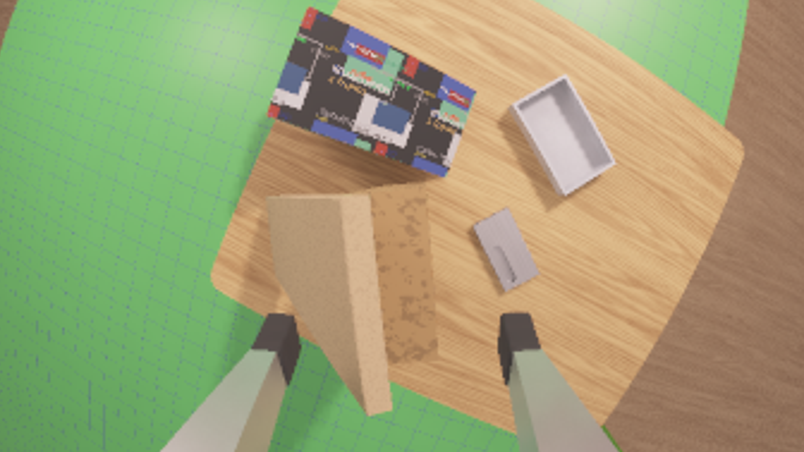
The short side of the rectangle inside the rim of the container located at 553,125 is 2 in.
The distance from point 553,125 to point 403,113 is 5 in.
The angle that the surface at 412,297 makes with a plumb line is 90°.
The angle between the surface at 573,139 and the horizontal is 1°.
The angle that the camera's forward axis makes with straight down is 7°.
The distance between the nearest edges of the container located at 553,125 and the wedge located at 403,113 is 1 in.
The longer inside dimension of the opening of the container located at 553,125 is 3 in.
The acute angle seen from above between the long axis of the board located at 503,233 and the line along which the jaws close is 63°.
